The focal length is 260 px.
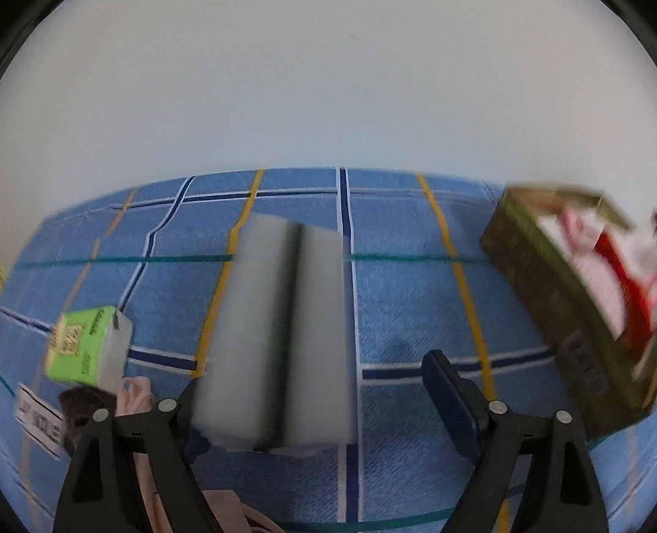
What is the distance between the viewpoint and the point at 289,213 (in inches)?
7.89

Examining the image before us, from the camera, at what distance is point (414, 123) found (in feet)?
0.729

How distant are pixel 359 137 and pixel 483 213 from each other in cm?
14.6

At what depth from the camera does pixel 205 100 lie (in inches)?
7.76

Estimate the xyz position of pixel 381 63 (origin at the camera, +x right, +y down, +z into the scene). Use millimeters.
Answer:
(47, -185, 178)

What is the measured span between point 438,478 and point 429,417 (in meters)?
0.036

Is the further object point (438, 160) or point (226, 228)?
point (438, 160)

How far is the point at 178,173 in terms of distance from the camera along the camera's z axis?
24.9 cm

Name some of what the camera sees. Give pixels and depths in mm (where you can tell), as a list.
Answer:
- grey sponge (282,328)
- tin (540,294): 140 mm
- blue checked tablecloth (413,294): 160 mm
- green carton (86,345)

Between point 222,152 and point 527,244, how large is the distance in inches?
11.57

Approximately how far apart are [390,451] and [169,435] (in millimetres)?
100

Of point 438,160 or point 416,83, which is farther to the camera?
point 438,160

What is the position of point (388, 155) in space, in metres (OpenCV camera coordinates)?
(0.062, -0.117, 0.250)

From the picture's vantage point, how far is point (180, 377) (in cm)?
12.1

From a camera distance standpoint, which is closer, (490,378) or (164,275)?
(490,378)

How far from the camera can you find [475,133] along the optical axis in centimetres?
21.7

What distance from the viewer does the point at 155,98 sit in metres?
0.179

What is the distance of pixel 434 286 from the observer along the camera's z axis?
0.541 ft
